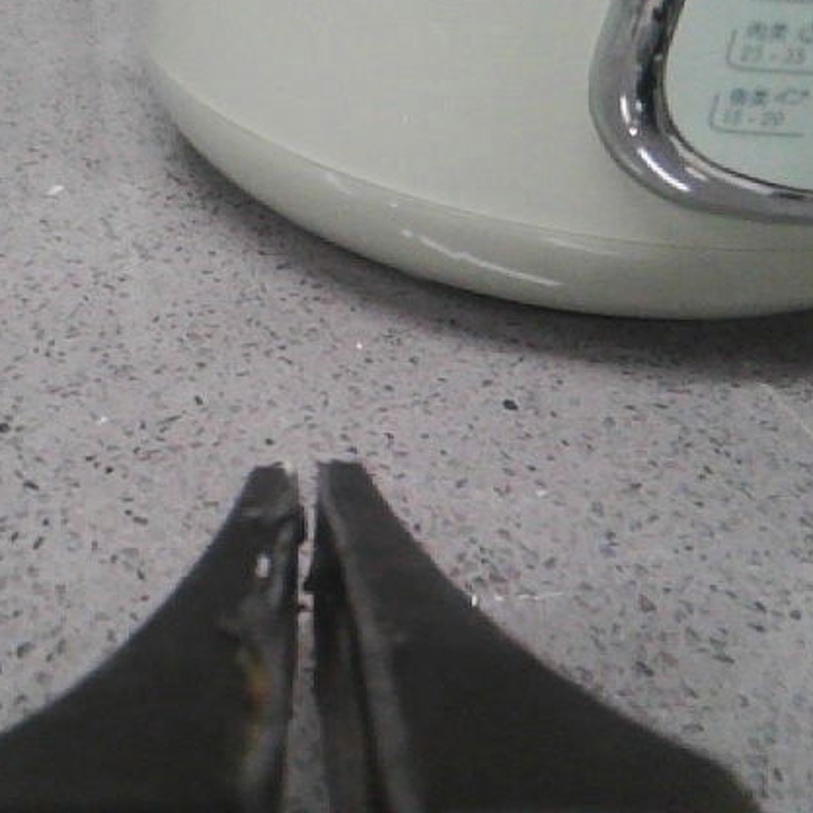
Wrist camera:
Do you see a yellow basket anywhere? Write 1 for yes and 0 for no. 0
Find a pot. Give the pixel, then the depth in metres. x=461, y=73, 0.184 m
